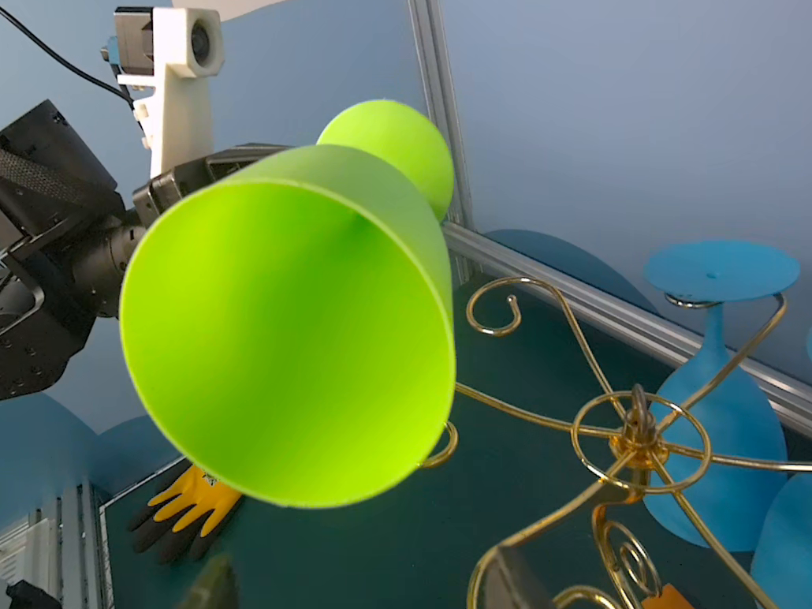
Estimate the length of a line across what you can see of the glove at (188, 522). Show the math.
Real size: about 9.9 cm
Opposite edges: (153, 498), (214, 540)
Size in the image = sqrt((214 - 153)^2 + (540 - 498)^2) = 74 px
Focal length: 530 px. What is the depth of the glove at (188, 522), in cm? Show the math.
Distance = focal length * real size / size in the image = 530 * 9.9 / 74 = 70.9 cm
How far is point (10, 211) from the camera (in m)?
0.312
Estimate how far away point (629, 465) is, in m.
0.250
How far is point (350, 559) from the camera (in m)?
0.602
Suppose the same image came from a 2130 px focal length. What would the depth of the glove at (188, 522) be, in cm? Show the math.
Distance = focal length * real size / size in the image = 2130 * 9.9 / 74 = 285.0 cm
